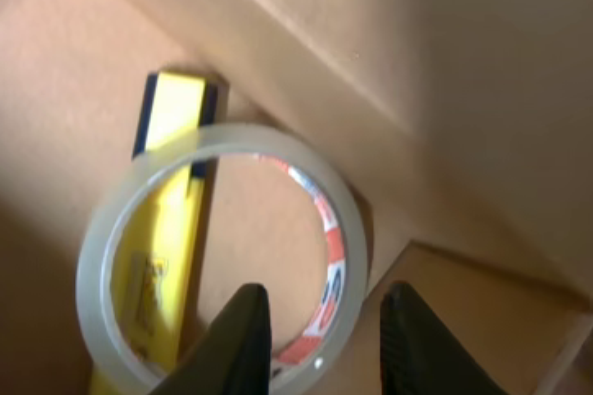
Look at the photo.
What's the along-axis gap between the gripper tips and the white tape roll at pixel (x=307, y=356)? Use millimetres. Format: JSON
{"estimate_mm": 60}
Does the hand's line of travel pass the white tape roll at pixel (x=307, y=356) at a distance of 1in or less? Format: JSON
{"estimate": false}
